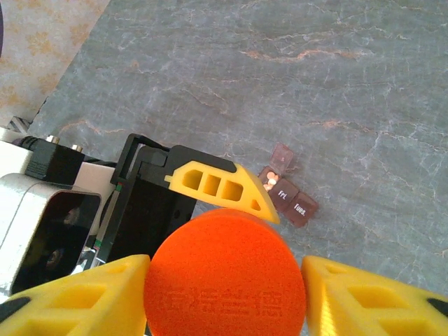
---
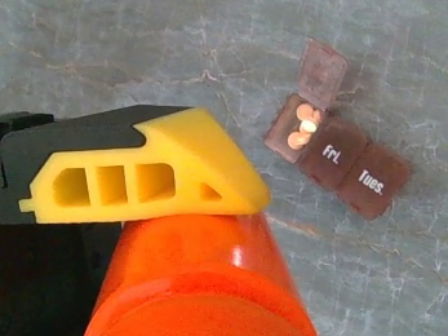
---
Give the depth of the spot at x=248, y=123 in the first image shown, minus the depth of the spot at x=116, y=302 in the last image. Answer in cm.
31.1

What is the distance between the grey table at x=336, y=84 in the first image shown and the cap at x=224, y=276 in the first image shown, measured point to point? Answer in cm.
35.7

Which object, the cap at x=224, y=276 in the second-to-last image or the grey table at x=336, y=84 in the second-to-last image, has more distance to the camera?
grey table

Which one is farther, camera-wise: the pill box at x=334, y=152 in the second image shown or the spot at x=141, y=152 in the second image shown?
pill box at x=334, y=152 in the second image shown

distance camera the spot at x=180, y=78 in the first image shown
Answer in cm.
47.5

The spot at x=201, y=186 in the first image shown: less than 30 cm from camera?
yes

